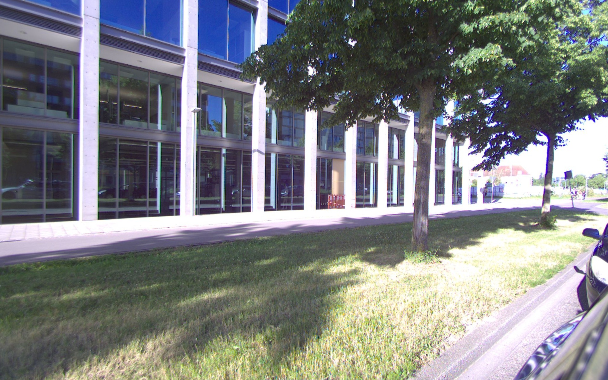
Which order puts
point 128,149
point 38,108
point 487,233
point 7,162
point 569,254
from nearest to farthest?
point 569,254 → point 487,233 → point 7,162 → point 38,108 → point 128,149

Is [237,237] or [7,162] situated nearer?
[237,237]

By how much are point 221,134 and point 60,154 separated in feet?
23.4

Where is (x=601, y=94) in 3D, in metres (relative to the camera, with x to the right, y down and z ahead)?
(10.32, -3.02, 10.77)

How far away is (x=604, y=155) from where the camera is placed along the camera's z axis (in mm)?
40079

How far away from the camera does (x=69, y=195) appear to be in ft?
42.1

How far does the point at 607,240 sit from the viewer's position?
3.63 meters

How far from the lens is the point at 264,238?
910 centimetres

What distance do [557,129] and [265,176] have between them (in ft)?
42.3

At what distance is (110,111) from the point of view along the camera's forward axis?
2465 cm

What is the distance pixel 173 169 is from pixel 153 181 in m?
1.13

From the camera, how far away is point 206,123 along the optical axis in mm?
39567

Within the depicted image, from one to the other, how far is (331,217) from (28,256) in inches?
425

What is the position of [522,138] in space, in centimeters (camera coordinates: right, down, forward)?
(950, -197, 1341)

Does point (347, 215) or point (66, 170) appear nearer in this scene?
point (66, 170)

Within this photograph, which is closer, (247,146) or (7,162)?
(7,162)

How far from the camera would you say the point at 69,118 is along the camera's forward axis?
12805 mm

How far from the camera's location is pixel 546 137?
15272 millimetres

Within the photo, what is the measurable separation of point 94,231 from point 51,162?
209 inches

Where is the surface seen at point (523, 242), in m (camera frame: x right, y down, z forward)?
(5.91, 1.42, 8.31)

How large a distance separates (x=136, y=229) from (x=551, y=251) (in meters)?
11.2

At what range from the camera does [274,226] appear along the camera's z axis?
11315 millimetres

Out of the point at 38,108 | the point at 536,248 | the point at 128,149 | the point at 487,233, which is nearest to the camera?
the point at 536,248
